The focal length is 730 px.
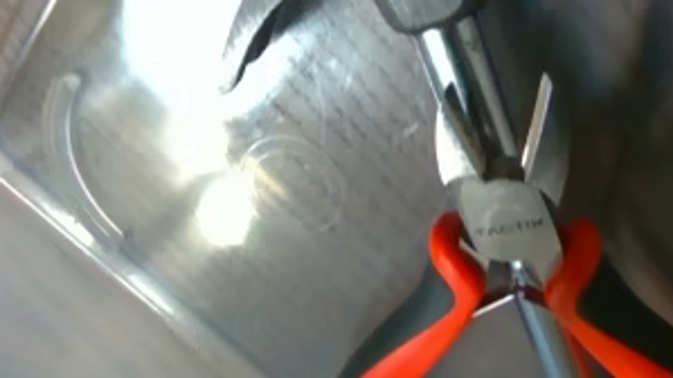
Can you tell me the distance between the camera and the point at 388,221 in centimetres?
13.9

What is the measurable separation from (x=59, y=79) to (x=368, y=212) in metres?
0.064

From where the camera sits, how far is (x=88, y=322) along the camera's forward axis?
7.14 inches

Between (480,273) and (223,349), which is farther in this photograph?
(223,349)

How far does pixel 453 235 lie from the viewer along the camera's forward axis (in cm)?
11.7

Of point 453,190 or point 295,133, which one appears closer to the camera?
point 453,190

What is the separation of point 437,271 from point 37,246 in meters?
0.100

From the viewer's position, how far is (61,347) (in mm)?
190

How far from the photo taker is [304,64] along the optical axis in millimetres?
128

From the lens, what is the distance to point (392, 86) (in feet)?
0.410

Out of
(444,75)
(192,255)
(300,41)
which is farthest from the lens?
(192,255)

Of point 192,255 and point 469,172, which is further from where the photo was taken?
point 192,255

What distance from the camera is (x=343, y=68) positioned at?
126 mm

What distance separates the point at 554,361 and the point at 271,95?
6.9cm

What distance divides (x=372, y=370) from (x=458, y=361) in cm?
2.6

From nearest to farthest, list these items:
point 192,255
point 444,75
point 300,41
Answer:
point 444,75
point 300,41
point 192,255

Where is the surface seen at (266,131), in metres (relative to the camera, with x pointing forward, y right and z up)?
(0.137, -0.012, 0.010)

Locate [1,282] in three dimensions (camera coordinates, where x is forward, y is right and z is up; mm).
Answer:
(183, -81, -23)

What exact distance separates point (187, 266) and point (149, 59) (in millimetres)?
46

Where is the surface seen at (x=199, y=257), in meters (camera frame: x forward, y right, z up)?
(0.158, -0.029, -0.015)

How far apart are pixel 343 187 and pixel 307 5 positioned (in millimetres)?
34

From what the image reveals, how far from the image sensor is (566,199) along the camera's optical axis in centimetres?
12.5

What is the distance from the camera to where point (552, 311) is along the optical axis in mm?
120
